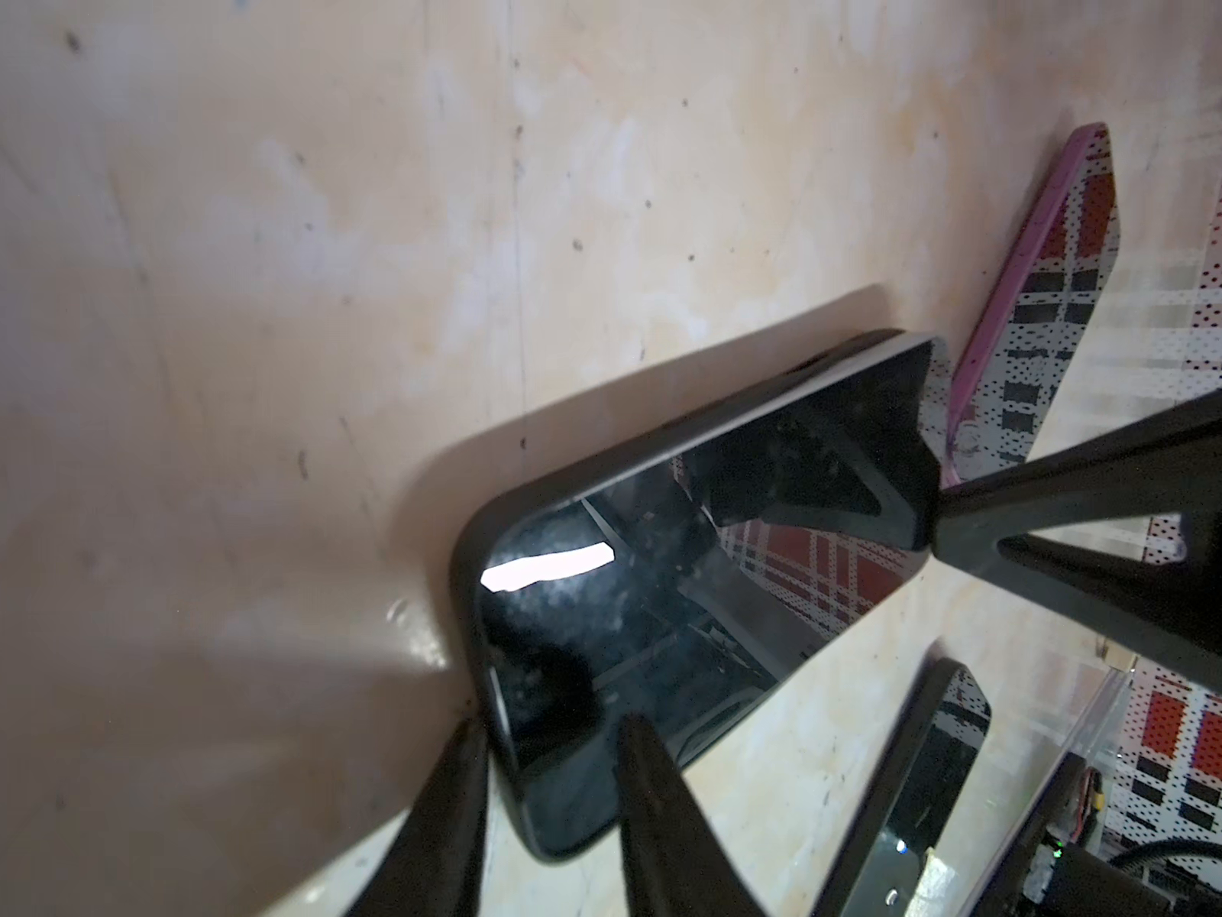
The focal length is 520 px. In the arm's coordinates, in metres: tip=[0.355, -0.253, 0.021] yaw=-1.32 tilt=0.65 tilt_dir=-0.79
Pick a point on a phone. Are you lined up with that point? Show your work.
Phone: pixel (654, 578)
Spot straight below the gripper: (550, 751)
Offset right in the image ≈ 0.022 m
Offset up in the image ≈ 0.028 m
Image right, in the arm's axes = (cos(yaw), sin(yaw)) = (cos(-1.32), sin(-1.32)) = (0.248, -0.969)
Image up, in the arm's axes = (-sin(yaw), cos(yaw)) = (0.969, 0.248)
Move = offset right · image right + offset up · image up = 0.022 · (0.248, -0.969) + 0.028 · (0.969, 0.248) = (0.033, -0.014) m
Target = tip + move = (0.355, -0.253) + (0.033, -0.014) = (0.388, -0.267) m
Distance to move = √(0.033² + (-0.014)²) = 0.036 m
Lined up (within 0.02 m)? 0.036 ≥ 0.02, so no
